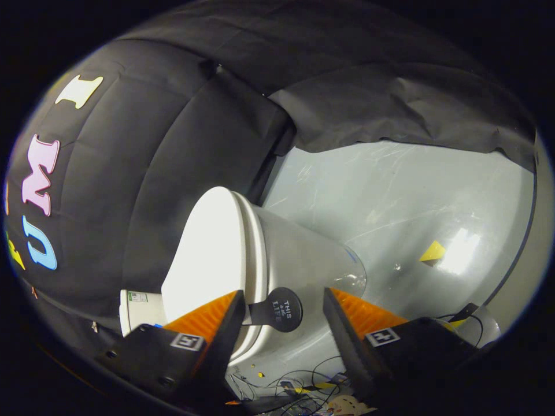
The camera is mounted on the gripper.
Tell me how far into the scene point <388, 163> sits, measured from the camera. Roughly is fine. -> Point <388, 163> lies at roughly 18 in from the camera.
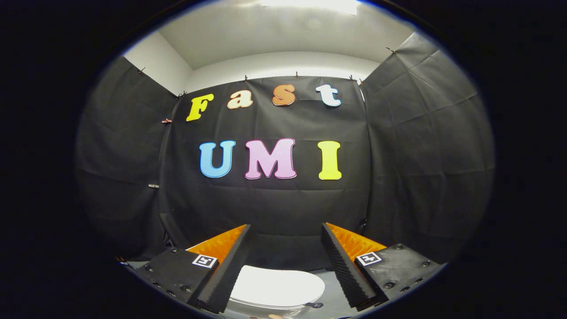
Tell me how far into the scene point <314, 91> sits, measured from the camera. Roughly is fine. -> Point <314, 91> lies at roughly 42 in from the camera.
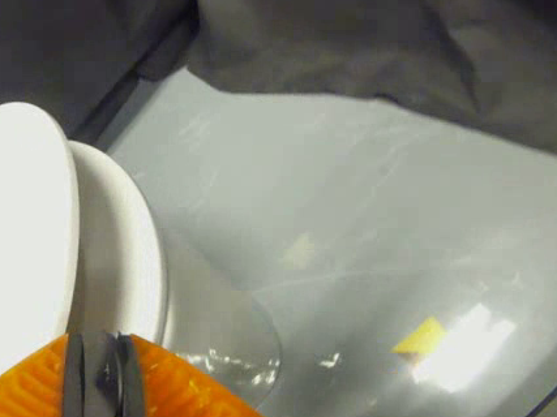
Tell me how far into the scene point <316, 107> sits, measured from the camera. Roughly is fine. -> Point <316, 107> lies at roughly 26 in from the camera.
